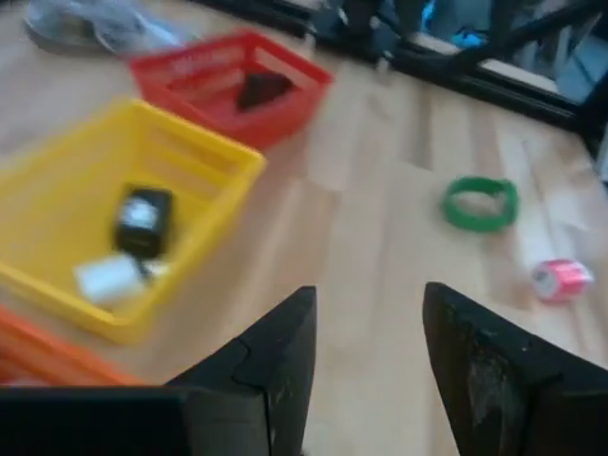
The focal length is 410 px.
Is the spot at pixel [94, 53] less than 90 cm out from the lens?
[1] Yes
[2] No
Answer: 1
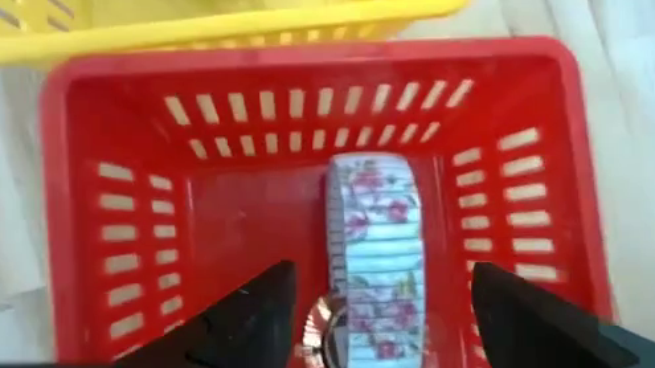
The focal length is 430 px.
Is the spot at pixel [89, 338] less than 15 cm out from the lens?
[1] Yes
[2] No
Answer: 1
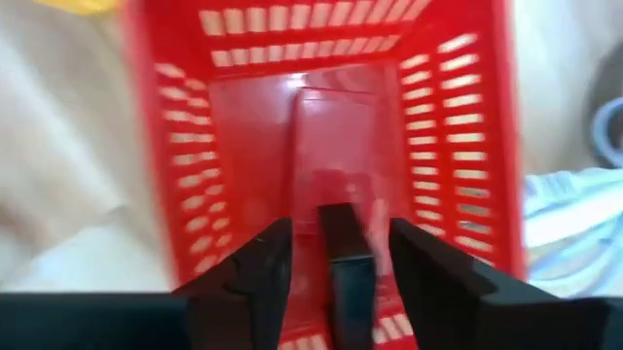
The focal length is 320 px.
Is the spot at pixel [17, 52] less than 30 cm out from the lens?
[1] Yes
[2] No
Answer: 1
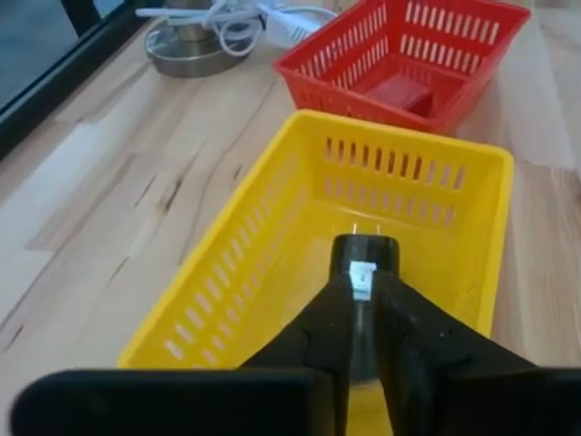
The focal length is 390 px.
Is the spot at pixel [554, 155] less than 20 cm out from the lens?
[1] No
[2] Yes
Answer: 1
